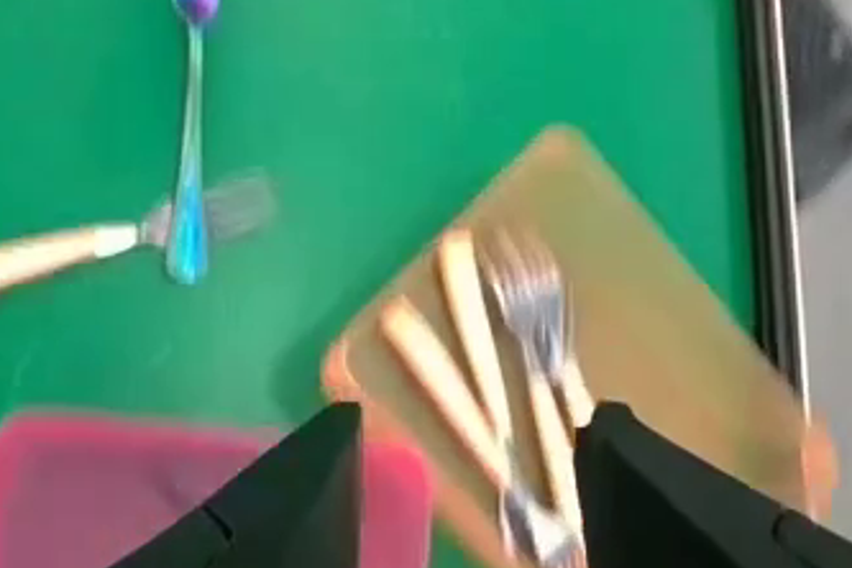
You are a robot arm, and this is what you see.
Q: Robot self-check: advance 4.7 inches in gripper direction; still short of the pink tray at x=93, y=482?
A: Yes
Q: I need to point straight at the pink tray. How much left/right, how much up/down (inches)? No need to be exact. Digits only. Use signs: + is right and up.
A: [-6, -6]
